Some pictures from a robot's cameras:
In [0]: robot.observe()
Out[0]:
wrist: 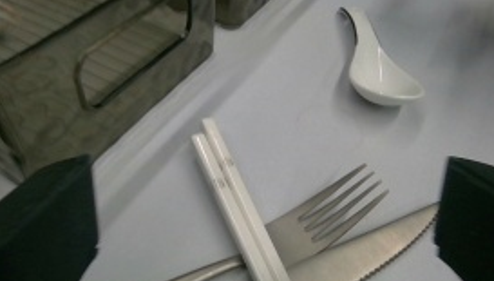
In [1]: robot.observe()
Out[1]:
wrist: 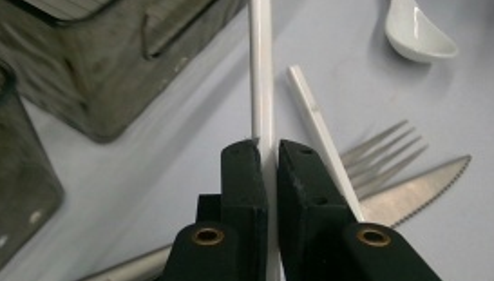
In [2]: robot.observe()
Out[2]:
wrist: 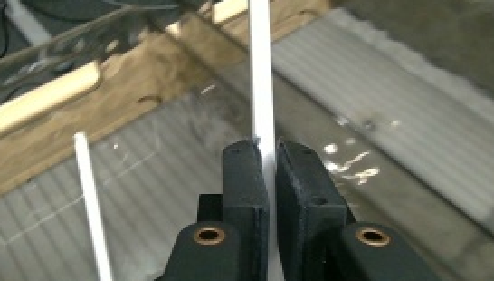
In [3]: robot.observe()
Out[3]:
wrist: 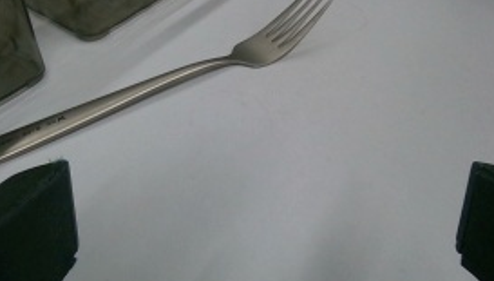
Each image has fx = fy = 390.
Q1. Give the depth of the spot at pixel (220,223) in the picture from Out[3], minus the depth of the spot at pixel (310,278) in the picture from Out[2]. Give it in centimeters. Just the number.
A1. 7.3

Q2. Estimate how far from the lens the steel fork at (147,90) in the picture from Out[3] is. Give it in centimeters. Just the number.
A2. 19.1

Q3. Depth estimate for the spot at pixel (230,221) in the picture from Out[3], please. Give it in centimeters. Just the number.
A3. 15.2

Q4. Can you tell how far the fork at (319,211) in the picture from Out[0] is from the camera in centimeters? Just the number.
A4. 18.9

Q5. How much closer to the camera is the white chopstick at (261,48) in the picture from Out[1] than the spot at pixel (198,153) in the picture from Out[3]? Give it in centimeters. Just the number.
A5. 6.4

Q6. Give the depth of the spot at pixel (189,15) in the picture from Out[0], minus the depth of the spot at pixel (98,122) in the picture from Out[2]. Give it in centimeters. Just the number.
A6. -4.5

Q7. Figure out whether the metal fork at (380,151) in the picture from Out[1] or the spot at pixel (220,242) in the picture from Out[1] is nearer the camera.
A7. spot at pixel (220,242) in the picture from Out[1]

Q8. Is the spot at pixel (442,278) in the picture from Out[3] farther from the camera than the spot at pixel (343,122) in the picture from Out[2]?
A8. No.

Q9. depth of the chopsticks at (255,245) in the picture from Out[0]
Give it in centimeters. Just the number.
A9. 17.1

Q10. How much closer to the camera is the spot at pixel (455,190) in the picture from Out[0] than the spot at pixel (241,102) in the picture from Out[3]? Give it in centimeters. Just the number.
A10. 11.3

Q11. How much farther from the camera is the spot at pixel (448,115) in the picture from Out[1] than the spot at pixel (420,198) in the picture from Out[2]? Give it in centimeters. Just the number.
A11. 5.8

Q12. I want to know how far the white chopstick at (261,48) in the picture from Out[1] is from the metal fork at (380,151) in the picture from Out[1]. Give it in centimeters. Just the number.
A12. 12.9

